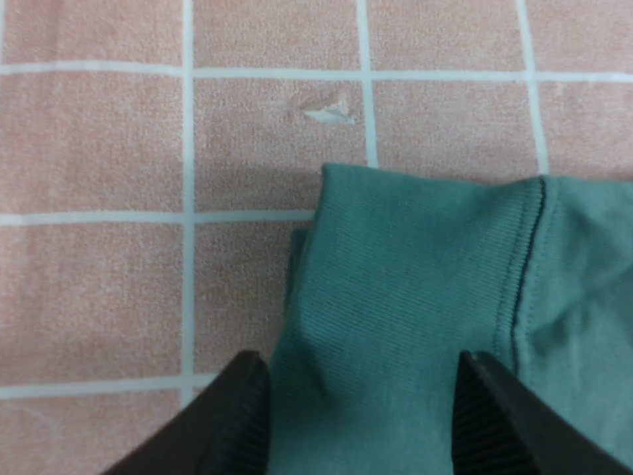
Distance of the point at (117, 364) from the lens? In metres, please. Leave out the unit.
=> 0.137
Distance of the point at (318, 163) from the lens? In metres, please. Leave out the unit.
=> 0.153
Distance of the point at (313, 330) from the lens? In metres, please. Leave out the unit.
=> 0.131
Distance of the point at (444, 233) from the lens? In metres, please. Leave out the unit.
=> 0.140
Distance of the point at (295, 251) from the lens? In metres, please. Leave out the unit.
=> 0.145
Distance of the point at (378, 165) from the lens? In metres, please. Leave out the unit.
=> 0.154
